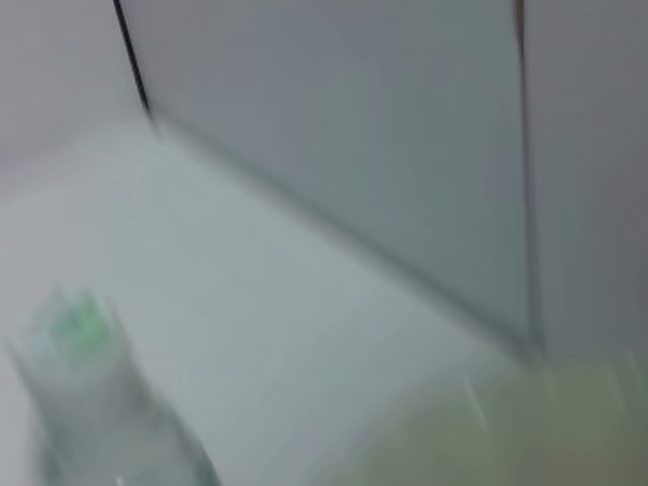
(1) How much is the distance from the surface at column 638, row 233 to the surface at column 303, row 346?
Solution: Around 234 millimetres
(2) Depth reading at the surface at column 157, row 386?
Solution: Around 618 millimetres
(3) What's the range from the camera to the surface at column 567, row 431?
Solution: Around 457 millimetres
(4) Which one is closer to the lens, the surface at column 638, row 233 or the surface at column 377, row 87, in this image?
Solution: The surface at column 638, row 233
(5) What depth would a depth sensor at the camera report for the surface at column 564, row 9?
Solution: Around 435 millimetres
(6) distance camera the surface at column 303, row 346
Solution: Around 625 millimetres
